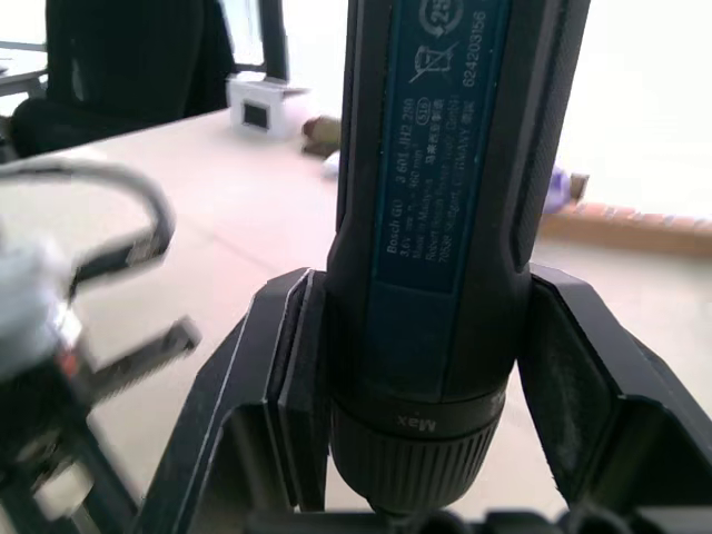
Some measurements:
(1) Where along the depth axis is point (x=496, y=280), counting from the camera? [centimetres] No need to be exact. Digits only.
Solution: 7
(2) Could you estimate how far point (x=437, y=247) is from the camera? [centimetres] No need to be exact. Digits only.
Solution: 7
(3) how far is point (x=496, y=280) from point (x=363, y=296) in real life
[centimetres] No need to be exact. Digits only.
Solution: 2
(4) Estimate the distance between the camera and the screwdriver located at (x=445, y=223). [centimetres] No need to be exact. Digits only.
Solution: 7
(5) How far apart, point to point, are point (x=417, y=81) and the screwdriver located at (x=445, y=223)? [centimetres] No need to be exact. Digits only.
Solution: 2
